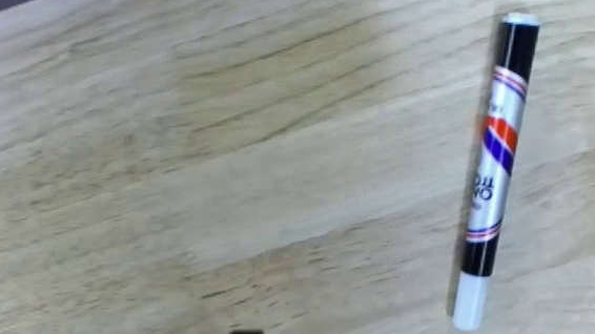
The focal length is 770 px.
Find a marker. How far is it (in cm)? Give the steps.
Pixel: (492, 169)
Edge pixels: (462, 330), (522, 13)
Apparent size = √((522 − 462)² + (330 − 13)²) = 323 px
Physical size ≈ 14.8 cm
Depth = focal length × physical size ÷ apparent size = 770 × 14.8 ÷ 323 = 35.3 cm
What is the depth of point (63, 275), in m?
0.371
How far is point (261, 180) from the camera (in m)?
0.360
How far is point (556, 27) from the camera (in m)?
0.342
